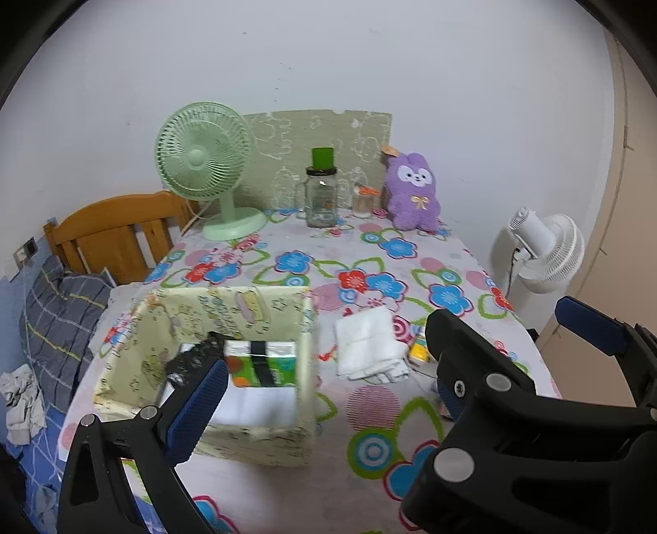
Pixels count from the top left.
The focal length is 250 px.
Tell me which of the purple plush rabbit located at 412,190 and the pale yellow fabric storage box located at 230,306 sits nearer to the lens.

pale yellow fabric storage box

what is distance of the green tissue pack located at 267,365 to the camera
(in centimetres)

23.5

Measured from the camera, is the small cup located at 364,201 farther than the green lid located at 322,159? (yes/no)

Yes.

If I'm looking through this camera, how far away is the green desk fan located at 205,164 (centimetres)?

40.0

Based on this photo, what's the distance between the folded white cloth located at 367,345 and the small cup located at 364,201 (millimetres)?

443

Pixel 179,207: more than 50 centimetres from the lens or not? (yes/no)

Yes.

